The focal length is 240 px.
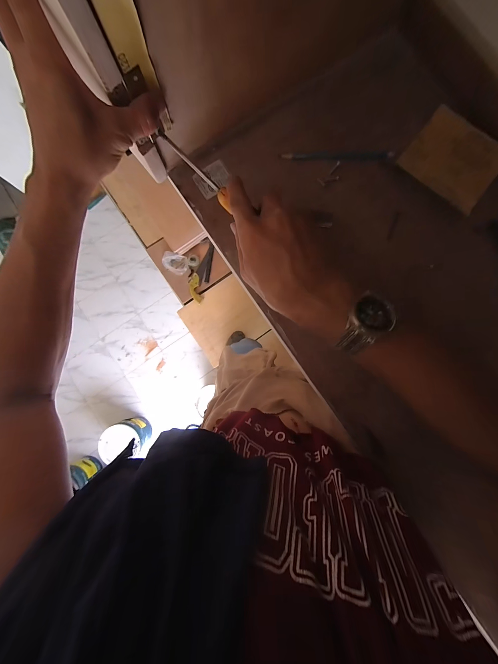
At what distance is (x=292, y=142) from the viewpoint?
0.330m

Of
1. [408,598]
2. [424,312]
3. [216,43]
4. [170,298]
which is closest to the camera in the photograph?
[408,598]

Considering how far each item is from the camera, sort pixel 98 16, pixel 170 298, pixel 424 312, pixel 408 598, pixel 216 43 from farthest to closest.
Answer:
pixel 170 298, pixel 424 312, pixel 216 43, pixel 98 16, pixel 408 598

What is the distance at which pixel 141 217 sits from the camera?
51.09 inches

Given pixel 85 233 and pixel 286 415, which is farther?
pixel 85 233

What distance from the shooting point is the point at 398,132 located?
1.070 feet

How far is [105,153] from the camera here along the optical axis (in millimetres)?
233

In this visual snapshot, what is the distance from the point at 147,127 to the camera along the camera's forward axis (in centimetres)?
24.2

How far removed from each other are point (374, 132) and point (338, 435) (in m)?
0.404

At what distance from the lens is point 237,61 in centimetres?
25.8

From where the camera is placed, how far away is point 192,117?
28.5 cm

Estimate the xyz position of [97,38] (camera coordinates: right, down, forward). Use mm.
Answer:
(-114, -220, 182)

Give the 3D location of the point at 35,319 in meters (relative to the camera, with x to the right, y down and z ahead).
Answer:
(-0.209, -0.012, 0.239)

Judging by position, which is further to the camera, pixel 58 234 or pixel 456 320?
pixel 456 320

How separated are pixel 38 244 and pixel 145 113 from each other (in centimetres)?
16.2

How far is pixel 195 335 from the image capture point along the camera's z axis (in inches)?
51.51

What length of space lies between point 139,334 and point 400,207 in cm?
202.3

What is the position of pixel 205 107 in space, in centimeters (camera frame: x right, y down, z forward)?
(-5.1, -26.1, 28.4)

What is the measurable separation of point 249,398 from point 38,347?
25.7 centimetres

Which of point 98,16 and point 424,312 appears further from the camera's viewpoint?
point 424,312

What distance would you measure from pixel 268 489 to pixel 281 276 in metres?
0.180

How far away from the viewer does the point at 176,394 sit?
1.907 m

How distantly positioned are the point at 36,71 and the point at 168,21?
0.115 metres
